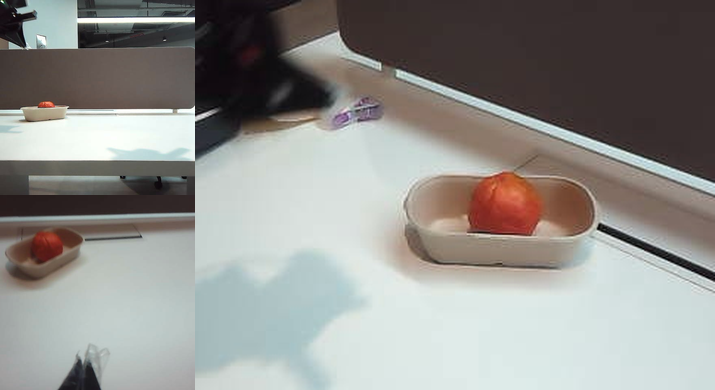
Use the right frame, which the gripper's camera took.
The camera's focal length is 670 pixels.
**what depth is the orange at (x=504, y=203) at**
65.4 cm

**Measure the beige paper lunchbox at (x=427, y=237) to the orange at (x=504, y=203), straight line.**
8.2 cm

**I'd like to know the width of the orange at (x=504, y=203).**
7.2 cm

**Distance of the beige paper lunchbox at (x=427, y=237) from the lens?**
65.8 cm

